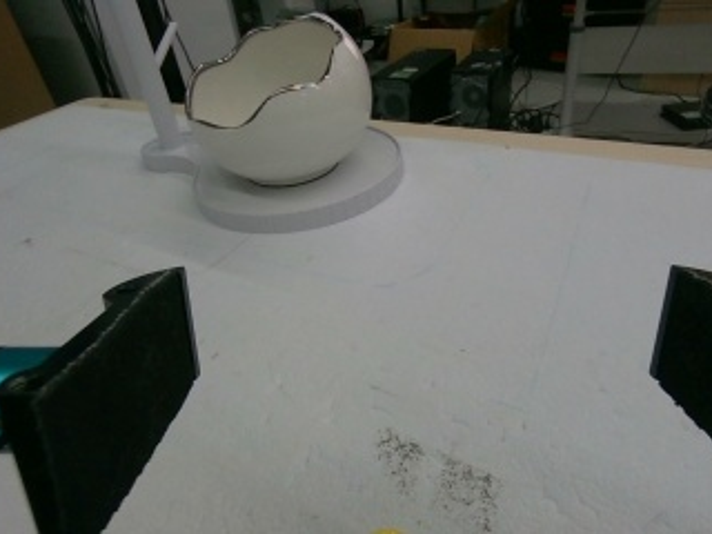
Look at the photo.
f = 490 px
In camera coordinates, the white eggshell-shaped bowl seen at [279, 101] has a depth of 0.29 metres.
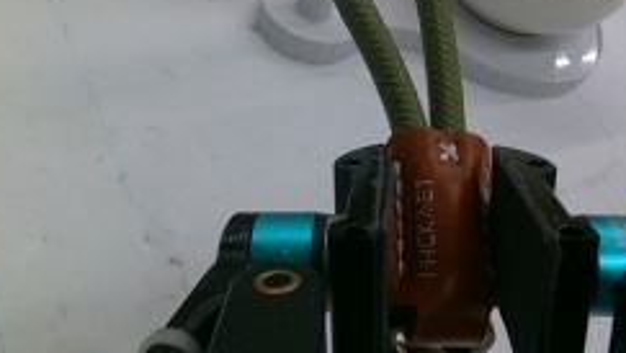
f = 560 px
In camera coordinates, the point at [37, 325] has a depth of 0.21 metres.
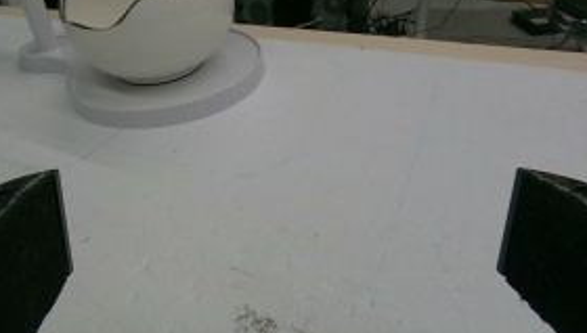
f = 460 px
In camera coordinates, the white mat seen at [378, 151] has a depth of 0.29 metres.
